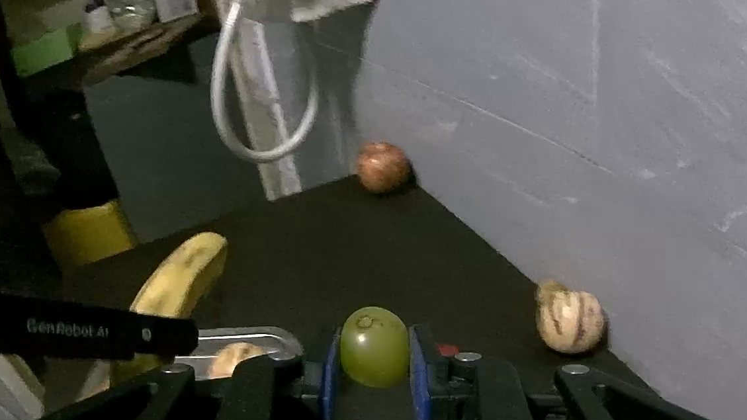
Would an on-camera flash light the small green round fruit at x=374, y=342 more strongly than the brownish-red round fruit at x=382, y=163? yes
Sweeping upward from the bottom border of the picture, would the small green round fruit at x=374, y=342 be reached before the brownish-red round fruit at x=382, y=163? yes
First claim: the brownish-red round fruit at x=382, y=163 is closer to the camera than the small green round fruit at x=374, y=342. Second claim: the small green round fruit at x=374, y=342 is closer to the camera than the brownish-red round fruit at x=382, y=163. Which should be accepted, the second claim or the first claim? the second claim
